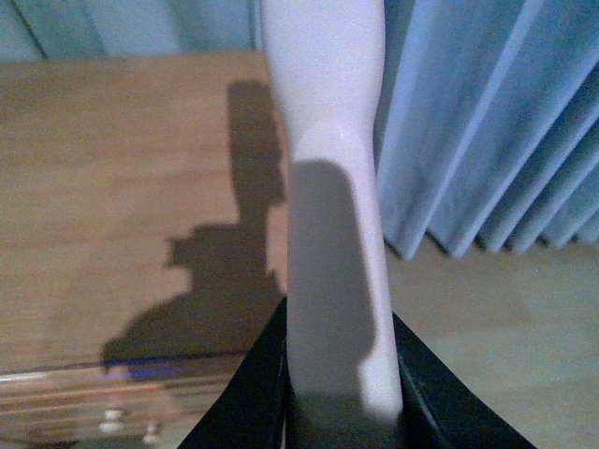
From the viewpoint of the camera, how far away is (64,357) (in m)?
0.27

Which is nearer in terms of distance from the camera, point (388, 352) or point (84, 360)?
point (388, 352)

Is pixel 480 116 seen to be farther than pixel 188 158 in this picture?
Yes

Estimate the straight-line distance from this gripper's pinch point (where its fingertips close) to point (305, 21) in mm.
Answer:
80

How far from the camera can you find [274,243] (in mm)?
325

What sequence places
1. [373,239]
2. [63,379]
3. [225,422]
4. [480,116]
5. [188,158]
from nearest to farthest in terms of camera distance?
1. [225,422]
2. [373,239]
3. [63,379]
4. [188,158]
5. [480,116]

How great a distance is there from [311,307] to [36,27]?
609 mm

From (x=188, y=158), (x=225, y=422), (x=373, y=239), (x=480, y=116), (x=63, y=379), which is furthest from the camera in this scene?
(x=480, y=116)

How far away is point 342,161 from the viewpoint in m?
0.09

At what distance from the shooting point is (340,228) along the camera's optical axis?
0.271 feet

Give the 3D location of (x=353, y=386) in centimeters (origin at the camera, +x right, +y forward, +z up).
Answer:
(1.0, 7.1, -3.0)

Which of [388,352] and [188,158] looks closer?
[388,352]

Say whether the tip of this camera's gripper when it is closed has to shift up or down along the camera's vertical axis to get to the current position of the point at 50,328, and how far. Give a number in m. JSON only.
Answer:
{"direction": "down", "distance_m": 0.052}

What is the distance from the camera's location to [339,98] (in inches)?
3.87

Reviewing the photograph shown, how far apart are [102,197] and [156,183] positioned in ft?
0.17

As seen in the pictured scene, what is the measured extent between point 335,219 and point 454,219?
0.74 meters

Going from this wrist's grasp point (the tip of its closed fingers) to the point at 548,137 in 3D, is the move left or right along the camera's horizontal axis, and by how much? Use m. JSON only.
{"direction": "right", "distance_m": 0.391}

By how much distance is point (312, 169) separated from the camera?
9.1 cm

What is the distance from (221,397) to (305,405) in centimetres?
1.7

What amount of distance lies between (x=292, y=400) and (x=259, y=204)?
0.29m

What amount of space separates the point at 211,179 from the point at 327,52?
289 mm

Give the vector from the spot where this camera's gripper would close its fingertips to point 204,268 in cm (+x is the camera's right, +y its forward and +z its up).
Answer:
(-8.6, 20.8, -1.0)

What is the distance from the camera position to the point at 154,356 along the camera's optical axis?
0.27 m

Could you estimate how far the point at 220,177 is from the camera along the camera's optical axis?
1.230 feet

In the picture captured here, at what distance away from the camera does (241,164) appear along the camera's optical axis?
38.8 cm

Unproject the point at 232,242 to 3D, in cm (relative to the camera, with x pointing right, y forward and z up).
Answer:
(-5.8, 32.5, -1.2)

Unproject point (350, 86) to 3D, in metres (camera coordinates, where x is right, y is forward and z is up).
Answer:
(0.014, 0.100, 0.038)
